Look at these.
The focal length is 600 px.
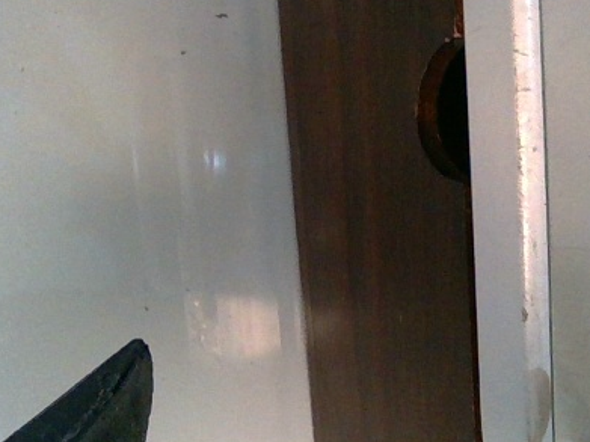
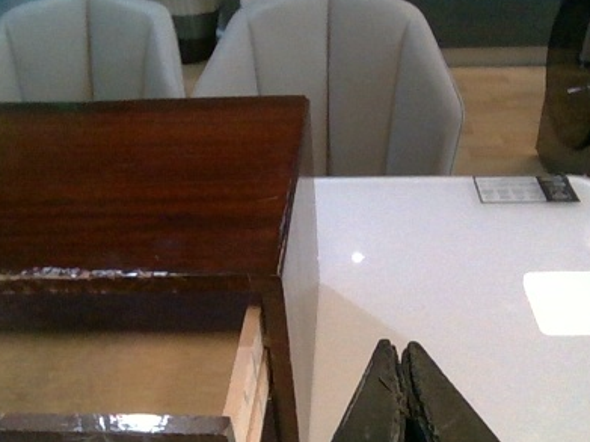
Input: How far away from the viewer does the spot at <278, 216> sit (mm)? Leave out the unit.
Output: 376
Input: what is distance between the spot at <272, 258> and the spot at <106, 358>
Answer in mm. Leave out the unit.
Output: 140
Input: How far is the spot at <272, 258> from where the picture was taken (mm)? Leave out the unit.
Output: 340
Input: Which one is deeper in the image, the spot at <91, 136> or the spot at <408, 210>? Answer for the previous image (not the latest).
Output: spot at <91, 136>
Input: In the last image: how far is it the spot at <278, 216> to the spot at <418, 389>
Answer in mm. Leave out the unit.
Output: 296
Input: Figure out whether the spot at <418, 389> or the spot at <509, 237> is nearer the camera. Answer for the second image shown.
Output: spot at <418, 389>
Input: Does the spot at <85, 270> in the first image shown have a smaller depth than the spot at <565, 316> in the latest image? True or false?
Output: true
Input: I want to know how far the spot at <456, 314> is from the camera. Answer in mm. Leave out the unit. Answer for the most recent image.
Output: 620
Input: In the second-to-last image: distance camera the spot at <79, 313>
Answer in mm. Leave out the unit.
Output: 229
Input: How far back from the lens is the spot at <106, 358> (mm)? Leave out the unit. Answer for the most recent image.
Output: 397
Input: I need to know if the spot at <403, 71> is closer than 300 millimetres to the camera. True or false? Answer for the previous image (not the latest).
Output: true
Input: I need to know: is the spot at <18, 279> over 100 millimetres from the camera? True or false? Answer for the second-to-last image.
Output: true
